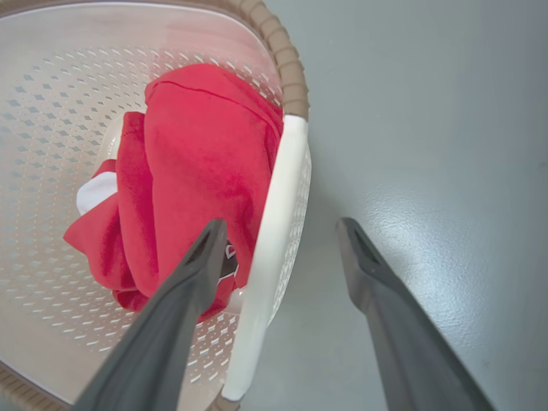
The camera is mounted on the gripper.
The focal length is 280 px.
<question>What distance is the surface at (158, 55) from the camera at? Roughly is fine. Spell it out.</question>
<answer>twenty centimetres</answer>
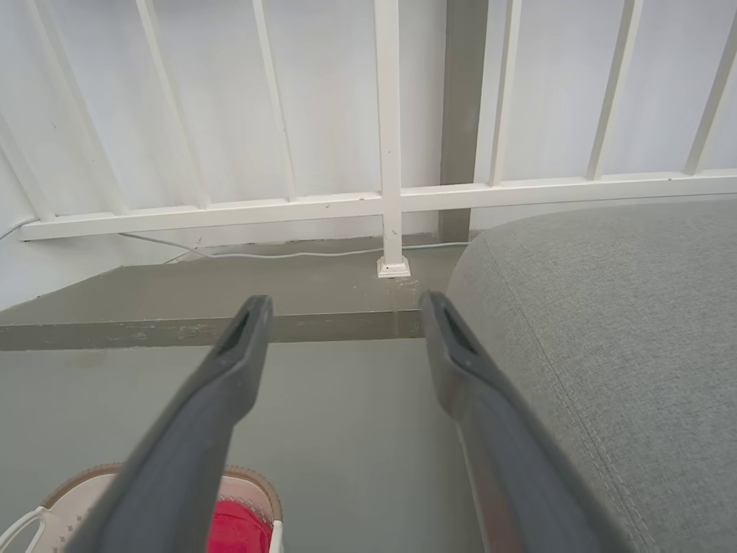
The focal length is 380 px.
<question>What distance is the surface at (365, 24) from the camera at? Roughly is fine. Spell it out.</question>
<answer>eighty-two centimetres</answer>
